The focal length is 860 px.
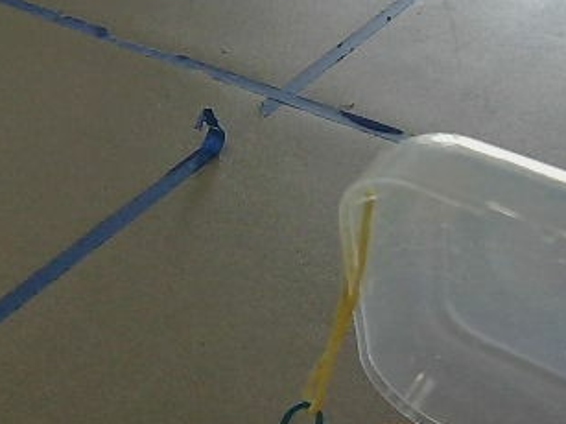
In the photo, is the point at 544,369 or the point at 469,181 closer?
the point at 469,181

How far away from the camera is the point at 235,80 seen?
0.485 meters

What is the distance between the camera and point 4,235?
0.386 m

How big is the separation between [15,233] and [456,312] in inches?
8.93

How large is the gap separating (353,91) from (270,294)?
0.162 m

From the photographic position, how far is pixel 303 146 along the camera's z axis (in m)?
0.428

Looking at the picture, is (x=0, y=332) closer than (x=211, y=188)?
Yes

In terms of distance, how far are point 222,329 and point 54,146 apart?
0.156 meters

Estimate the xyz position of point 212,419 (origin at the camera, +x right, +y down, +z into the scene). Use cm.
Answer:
(-2.3, 7.1, 30.3)

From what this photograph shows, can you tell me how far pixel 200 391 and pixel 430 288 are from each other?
0.119 m

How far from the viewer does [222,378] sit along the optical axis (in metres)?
0.318

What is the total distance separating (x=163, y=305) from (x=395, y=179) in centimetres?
17.4

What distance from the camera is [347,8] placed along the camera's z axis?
1.807ft

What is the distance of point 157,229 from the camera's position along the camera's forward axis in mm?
384

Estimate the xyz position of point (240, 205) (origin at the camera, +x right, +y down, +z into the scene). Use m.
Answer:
(-0.019, -0.003, 0.394)

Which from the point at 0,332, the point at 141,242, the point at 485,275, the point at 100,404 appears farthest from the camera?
the point at 141,242

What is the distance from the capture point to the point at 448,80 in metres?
0.475

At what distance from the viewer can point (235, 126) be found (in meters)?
0.446

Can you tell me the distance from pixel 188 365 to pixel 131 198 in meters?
0.107

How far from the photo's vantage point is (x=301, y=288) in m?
0.351

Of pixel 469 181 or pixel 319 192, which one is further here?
pixel 319 192

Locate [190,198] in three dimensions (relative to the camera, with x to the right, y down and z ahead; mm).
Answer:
(-42, -7, 400)

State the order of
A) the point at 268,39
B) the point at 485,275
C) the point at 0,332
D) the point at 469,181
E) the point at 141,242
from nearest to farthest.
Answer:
the point at 469,181 → the point at 485,275 → the point at 0,332 → the point at 141,242 → the point at 268,39
